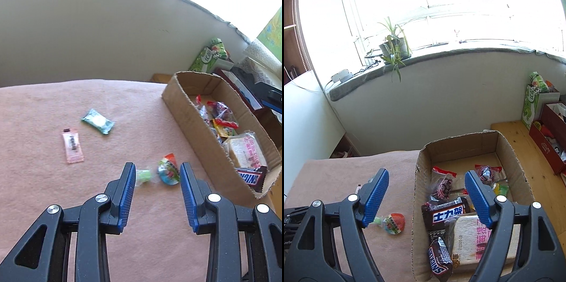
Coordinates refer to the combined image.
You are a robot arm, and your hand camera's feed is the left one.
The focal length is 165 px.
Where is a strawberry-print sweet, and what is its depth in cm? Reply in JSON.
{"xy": [168, 173], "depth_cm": 21.2}
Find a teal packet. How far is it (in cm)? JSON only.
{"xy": [97, 121], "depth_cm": 22.7}
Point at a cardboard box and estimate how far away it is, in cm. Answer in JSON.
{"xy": [196, 128], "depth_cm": 25.7}
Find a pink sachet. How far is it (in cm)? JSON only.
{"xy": [73, 146], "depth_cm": 19.2}
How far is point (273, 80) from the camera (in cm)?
101.2
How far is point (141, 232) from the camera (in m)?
0.162
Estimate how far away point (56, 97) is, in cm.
22.3
